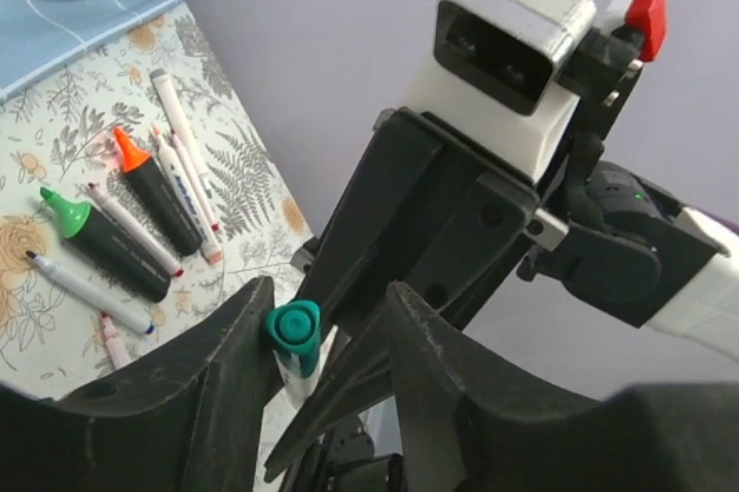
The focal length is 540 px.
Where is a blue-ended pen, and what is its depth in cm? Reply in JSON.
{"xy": [294, 322], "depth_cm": 12.5}
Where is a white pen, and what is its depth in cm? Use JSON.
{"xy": [112, 207], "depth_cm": 33.8}
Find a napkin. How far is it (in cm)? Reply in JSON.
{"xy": [42, 18], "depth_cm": 33.8}
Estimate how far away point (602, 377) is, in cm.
68.0
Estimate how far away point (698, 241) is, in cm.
25.5
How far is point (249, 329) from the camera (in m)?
0.110
